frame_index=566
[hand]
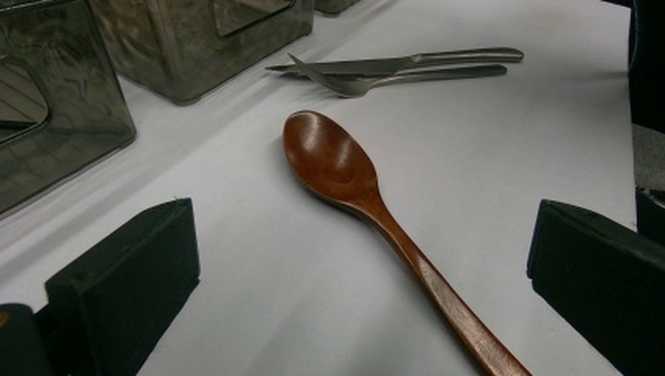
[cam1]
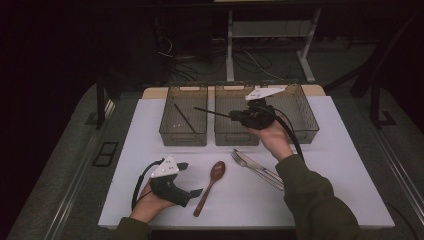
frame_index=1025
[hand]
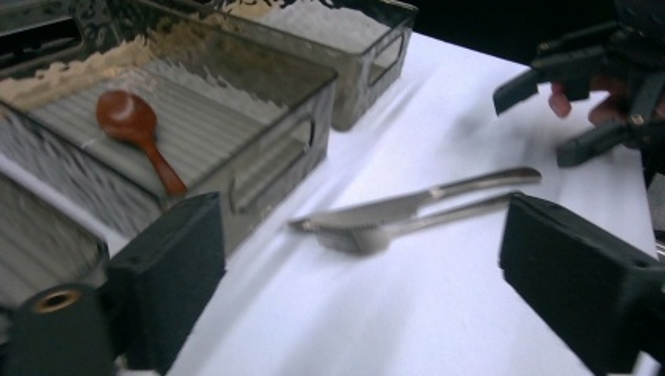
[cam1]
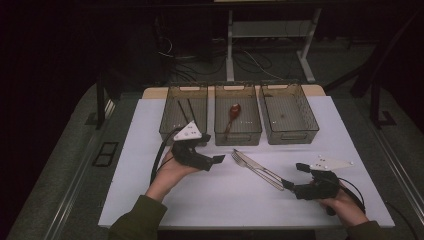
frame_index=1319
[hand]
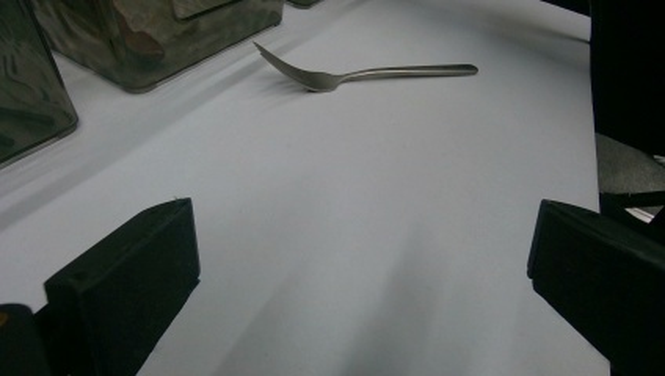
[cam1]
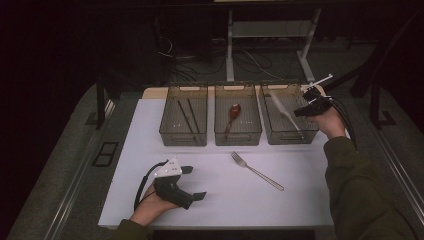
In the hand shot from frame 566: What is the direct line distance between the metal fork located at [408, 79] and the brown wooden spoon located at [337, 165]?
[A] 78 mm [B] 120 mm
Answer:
B
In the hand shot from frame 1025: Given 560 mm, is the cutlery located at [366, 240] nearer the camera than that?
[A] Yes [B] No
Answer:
A
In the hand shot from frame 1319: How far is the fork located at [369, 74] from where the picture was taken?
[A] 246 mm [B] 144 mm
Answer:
A
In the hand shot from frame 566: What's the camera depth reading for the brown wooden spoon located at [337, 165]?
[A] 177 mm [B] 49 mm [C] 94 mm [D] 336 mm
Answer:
A
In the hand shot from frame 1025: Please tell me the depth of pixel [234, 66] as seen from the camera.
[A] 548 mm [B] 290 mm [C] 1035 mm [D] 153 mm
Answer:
B
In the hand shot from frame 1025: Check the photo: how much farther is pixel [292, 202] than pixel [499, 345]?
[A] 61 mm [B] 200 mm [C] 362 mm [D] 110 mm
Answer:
A
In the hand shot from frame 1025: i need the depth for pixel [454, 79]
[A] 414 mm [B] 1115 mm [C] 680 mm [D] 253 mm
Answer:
A
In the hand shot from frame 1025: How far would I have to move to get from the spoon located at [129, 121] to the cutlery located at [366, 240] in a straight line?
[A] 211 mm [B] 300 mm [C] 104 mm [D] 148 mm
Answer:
A
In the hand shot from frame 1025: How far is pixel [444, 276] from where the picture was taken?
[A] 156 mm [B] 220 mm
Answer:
B
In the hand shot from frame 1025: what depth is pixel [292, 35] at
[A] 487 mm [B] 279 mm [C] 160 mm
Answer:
B
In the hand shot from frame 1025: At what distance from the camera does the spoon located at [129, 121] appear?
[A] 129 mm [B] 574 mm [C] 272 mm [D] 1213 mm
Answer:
C
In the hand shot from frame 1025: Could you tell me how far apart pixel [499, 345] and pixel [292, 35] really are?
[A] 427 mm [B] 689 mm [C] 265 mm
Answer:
C
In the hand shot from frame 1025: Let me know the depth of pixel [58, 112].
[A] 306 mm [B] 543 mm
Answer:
A
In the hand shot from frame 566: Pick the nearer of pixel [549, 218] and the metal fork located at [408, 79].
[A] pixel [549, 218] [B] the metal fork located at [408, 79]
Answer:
A
